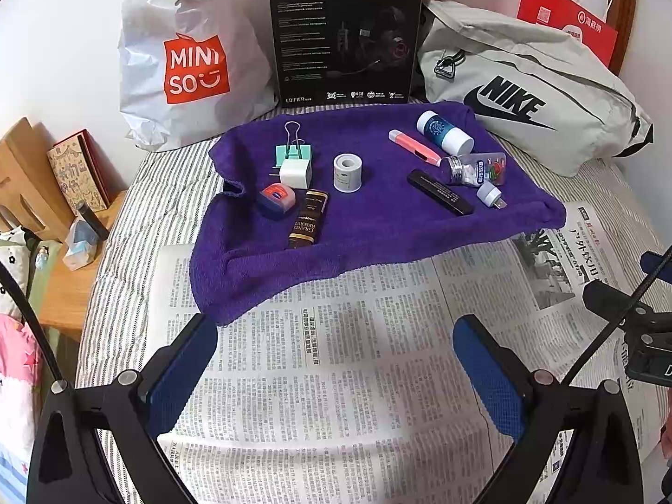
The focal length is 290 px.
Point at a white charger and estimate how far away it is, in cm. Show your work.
Pixel: (295, 173)
Endpoints: (279, 172), (311, 174)
Size in pixels = √((311 - 279)² + (174 - 172)²) = 32 px
Physical size ≈ 3.3 cm
Depth = focal length × physical size / size in pixels = 290 × 3.3 / 32 = 29.9 cm
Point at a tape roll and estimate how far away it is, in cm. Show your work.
Pixel: (347, 172)
Endpoints: (347, 153), (347, 192)
Size in pixels = 192 - 153 = 39 px
Physical size ≈ 4.1 cm
Depth = focal length × physical size / size in pixels = 290 × 4.1 / 39 = 30.5 cm
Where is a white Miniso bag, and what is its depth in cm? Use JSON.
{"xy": [177, 53], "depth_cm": 25.0}
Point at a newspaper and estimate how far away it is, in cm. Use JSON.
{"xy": [340, 378], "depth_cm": 19.2}
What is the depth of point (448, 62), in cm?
35.0
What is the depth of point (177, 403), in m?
0.069
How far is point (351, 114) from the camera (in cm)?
34.6
